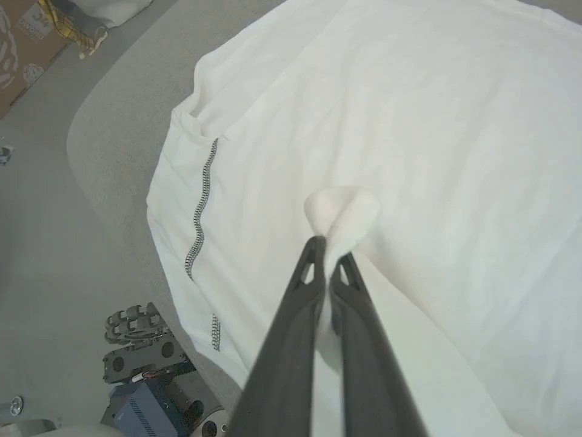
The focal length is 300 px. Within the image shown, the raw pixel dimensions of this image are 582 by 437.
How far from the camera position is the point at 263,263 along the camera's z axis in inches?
9.41

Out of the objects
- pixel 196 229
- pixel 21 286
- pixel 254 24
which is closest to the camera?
pixel 196 229

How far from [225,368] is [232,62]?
1.003 ft

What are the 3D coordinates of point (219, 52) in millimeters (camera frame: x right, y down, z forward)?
(-81, -189, 345)

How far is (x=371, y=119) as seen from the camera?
0.245 meters

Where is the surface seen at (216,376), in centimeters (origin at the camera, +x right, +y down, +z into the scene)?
(-5.7, 12.3, 23.6)

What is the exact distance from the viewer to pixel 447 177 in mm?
206

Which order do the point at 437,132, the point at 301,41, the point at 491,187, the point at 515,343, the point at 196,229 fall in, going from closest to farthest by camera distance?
1. the point at 515,343
2. the point at 491,187
3. the point at 437,132
4. the point at 196,229
5. the point at 301,41

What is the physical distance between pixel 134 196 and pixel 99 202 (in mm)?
52

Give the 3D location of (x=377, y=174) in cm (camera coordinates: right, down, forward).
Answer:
(6.7, -3.4, 22.6)

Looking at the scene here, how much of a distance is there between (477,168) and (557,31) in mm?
149

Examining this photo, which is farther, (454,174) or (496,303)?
(454,174)

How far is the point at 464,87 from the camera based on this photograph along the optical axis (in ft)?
0.746

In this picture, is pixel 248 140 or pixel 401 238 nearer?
pixel 401 238

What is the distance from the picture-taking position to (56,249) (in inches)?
53.55

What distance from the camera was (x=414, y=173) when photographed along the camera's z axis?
0.708 feet

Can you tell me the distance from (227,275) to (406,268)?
14.0 cm

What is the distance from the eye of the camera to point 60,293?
1.269m

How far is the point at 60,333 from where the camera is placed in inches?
47.04

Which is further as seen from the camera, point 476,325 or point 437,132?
point 437,132

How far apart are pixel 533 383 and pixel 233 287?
0.206 m

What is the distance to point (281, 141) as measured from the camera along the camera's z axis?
0.269 m

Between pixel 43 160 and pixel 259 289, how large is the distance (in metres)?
1.674
